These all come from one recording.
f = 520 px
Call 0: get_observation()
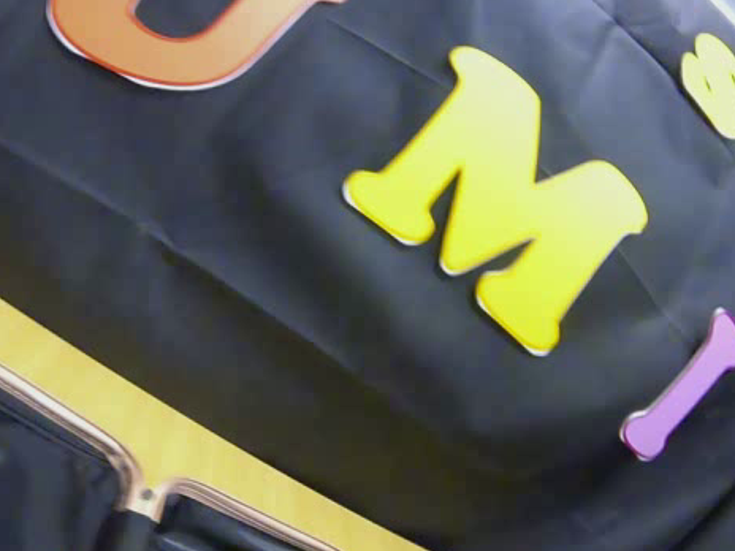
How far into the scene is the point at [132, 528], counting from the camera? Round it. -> Roughly 9 inches.
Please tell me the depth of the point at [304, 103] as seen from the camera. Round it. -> The point at [304, 103] sits about 20 inches away.
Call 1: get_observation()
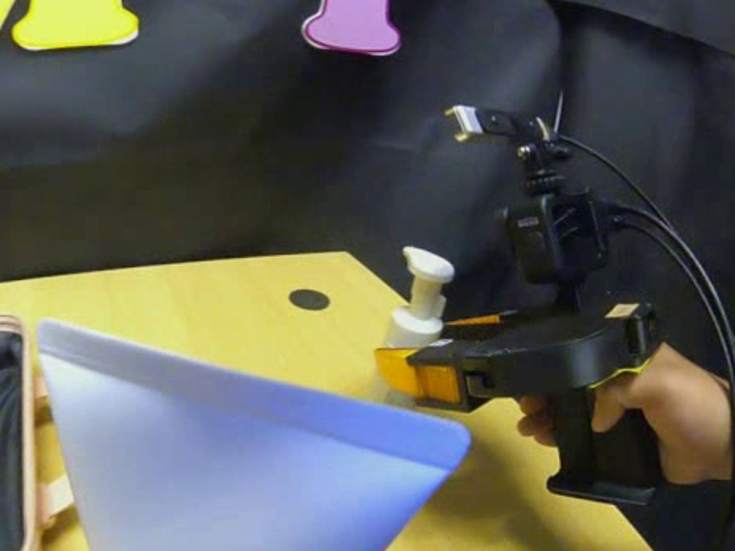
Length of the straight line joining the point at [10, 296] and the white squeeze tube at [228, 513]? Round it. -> Around 23 inches.
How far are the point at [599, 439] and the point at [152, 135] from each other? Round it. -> 22 inches
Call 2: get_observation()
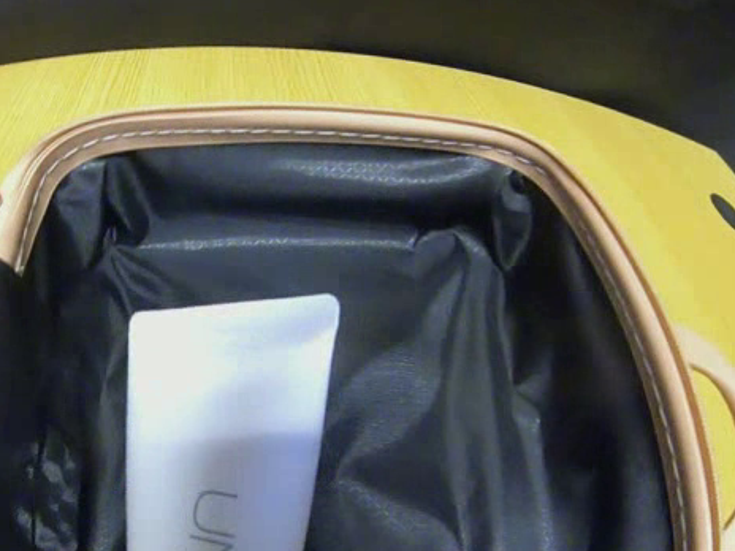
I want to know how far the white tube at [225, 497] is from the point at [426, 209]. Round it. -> I get 6 inches.
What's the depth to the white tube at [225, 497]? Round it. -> 4 inches from the camera.
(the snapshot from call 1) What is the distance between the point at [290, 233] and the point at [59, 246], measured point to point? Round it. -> Just about 12 inches.
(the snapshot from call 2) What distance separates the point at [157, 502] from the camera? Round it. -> Close to 4 inches.
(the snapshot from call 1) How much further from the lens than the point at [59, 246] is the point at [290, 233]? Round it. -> Something like 7 inches.
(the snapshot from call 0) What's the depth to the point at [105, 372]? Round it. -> It's about 19 inches away.
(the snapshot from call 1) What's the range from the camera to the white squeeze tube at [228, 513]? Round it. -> The camera is 2 inches from the white squeeze tube at [228, 513].
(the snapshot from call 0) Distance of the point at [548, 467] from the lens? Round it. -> The camera is 26 inches from the point at [548, 467].
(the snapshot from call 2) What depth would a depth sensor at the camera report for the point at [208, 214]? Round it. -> 8 inches or so.
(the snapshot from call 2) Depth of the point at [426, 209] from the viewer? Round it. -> 8 inches.
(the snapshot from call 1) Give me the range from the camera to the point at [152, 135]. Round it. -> 21 inches from the camera.
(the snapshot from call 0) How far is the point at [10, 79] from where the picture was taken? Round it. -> The depth is 16 inches.
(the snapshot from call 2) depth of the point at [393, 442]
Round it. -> It's roughly 6 inches from the lens.
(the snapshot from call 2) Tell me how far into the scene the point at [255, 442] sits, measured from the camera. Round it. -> That's 4 inches.
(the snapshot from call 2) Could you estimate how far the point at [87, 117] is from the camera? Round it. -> 6 inches, roughly.
